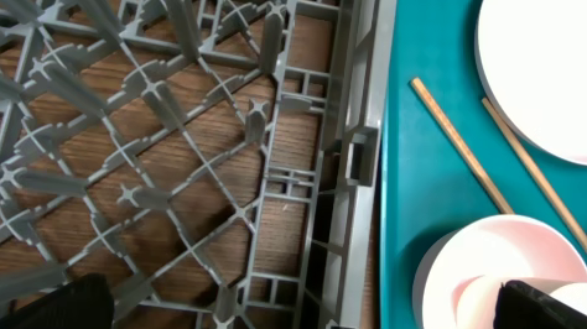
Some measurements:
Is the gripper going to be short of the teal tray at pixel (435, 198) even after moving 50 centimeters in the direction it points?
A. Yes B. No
B
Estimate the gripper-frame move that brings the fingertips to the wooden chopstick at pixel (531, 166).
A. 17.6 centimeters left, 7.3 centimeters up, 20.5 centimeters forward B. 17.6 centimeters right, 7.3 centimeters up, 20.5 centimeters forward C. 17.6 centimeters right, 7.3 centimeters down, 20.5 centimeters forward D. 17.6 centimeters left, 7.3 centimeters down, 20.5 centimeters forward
C
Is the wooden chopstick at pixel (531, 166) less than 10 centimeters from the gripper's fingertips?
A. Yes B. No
B
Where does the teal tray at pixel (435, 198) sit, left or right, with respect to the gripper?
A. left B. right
B
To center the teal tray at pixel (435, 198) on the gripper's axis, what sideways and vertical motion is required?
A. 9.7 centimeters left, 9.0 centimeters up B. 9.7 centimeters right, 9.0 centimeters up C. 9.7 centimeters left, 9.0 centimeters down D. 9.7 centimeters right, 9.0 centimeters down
D
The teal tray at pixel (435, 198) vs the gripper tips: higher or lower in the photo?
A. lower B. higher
B
